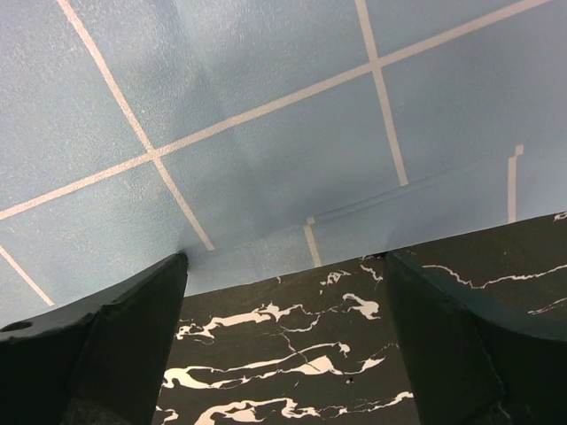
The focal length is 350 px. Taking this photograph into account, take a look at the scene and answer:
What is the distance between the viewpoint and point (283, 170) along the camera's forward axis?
0.427ft

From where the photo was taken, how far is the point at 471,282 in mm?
162

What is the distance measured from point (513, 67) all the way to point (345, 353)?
0.487 ft

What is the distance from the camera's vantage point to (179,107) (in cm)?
11.8

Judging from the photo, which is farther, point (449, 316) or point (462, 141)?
point (462, 141)

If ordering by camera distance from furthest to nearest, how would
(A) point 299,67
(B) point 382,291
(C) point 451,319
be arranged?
(B) point 382,291, (A) point 299,67, (C) point 451,319

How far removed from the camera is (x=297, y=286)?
161mm

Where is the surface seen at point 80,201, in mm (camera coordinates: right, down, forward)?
(-81, -6, 134)

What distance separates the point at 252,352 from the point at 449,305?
12.1 cm

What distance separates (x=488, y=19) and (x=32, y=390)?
5.89 inches

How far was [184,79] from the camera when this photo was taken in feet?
0.37

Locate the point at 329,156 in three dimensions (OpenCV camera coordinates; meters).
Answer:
(0.016, -0.022, 0.128)

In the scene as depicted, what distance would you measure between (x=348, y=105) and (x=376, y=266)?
7.3 cm

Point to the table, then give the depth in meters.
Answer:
[291, 355], 0.184 meters

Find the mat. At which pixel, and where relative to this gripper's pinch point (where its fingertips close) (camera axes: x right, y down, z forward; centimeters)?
[266, 115], offset (-0.5, -5.4, -2.9)

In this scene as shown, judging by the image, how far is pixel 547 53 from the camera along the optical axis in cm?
11.3

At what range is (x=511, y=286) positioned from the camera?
164 millimetres

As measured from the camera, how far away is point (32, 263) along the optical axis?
0.15 m

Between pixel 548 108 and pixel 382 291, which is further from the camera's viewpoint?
pixel 382 291
